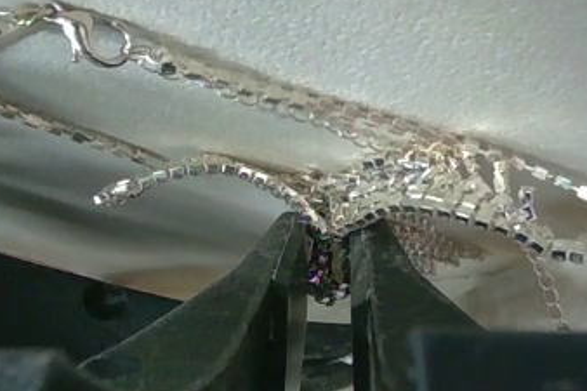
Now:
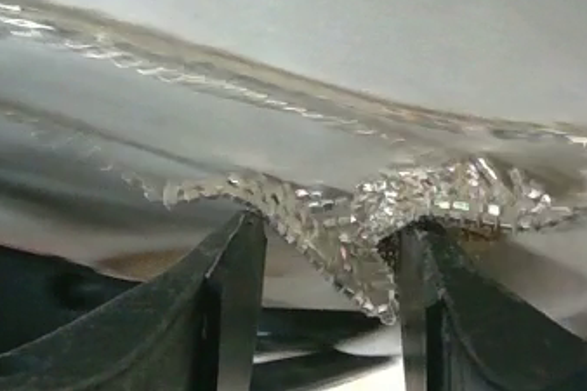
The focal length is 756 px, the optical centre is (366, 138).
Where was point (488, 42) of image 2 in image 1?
[540, 96]
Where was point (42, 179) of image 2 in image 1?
[78, 196]
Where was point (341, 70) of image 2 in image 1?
[402, 112]
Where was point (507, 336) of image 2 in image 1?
on the gripper
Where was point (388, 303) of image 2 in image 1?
hidden
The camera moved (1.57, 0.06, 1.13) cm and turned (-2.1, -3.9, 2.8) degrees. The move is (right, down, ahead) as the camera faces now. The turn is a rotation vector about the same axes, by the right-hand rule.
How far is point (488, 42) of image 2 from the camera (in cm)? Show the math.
Same point in image 1: (540, 96)
Lens distortion: small
Without the rotation = (540, 96) rotated by (2.1, 3.9, -2.8) degrees = (593, 57)
Disparity in x = 593 - 488 = 105 px
Pixels from centre = 593 - 366 = 227 px
Depth = (focal length * move right - pixels from centre * move ahead) / disparity = (756 * 1.57 - 227 * 1.13) / 105 = (1186.92 - 256.51) / 105 = 930.41 / 105 = 8.9 cm
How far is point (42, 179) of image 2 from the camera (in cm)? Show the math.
Same point in image 1: (78, 196)
Lens distortion: small
Without the rotation = (78, 196) rotated by (2.1, 3.9, -2.8) degrees = (139, 180)
Disparity in x = 139 - 42 = 97 px
Pixels from centre = 139 - 366 = -227 px
Depth = (focal length * move right - pixels from centre * move ahead) / disparity = (756 * 1.57 - (-227) * 1.13) / 97 = (1186.92 - (-256.51)) / 97 = 1443.43 / 97 = 14.9 cm
